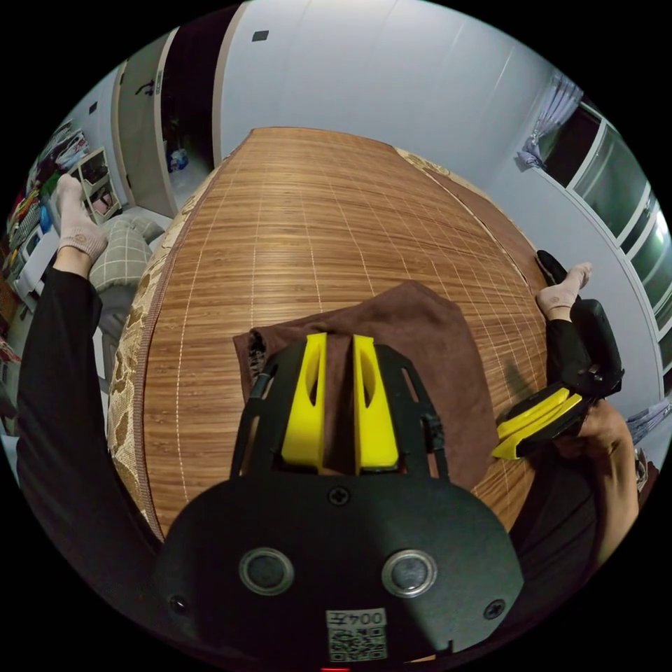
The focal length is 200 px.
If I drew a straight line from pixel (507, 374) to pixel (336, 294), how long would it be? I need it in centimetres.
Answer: ~30.9 cm.
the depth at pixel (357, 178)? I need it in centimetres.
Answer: ~43.8 cm.
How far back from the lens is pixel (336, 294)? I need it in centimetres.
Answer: ~23.8 cm.
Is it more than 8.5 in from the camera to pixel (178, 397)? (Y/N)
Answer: N.
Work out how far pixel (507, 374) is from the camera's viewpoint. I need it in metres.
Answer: ~0.259 m.
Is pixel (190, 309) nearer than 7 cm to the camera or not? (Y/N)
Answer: N.
